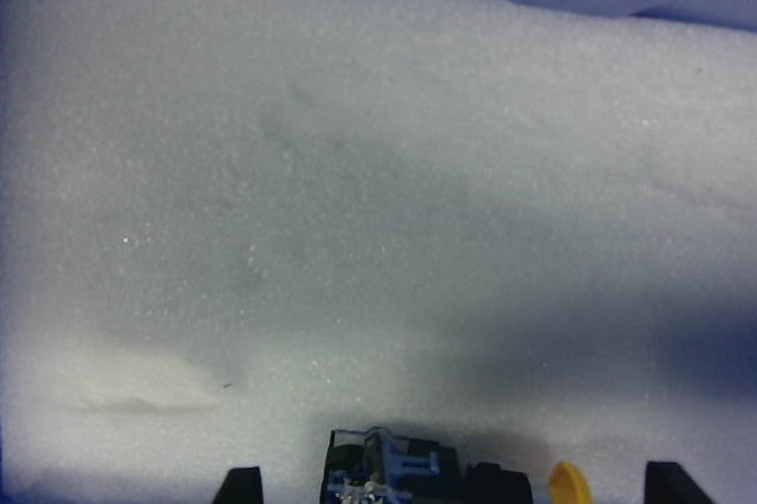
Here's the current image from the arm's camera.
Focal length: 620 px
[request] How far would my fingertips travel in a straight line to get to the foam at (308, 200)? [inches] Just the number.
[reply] 3
